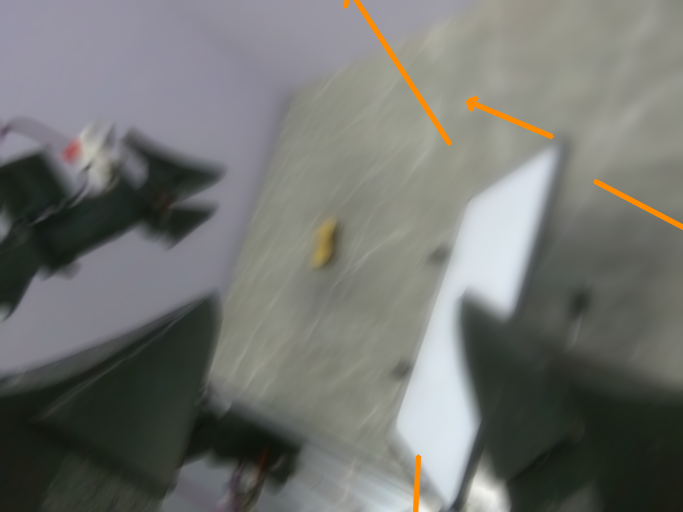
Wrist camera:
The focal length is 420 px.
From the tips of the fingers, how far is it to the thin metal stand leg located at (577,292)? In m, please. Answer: 0.355 meters
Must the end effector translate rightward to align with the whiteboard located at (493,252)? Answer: Yes
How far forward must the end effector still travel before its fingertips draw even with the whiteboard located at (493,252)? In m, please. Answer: 0.151 meters
